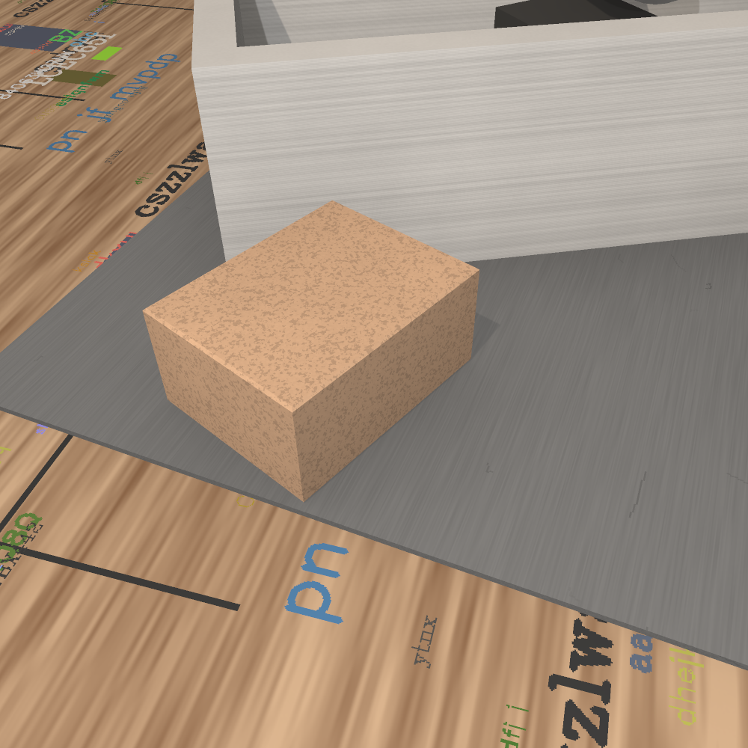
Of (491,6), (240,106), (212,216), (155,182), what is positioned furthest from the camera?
(491,6)

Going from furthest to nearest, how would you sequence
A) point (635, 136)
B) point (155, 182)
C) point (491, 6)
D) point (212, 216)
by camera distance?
point (491, 6)
point (155, 182)
point (212, 216)
point (635, 136)

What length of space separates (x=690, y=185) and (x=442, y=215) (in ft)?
0.28

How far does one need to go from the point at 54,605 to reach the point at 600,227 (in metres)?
0.21

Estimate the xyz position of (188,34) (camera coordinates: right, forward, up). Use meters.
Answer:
(-0.106, 0.442, 0.195)

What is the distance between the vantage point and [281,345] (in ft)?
0.62

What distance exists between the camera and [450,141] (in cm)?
24.0

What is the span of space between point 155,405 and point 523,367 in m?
0.11

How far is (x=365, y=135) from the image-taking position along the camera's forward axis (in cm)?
23.4

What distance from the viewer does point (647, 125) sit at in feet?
0.81

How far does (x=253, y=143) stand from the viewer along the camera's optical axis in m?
0.23

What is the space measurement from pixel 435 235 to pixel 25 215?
16.3 centimetres

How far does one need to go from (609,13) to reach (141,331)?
0.716ft

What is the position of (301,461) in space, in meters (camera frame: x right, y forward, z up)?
(-0.018, 0.186, -0.021)

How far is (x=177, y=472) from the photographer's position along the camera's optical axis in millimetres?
207

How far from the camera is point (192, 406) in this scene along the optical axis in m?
0.21

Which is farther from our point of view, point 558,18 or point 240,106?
point 558,18

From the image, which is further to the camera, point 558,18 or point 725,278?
point 558,18

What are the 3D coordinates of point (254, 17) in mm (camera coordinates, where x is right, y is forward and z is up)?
(-59, 383, 177)

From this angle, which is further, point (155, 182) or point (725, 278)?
point (155, 182)

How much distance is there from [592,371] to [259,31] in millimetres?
263

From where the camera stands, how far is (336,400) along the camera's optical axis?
18.6cm

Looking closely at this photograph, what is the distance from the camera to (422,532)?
19.0 centimetres
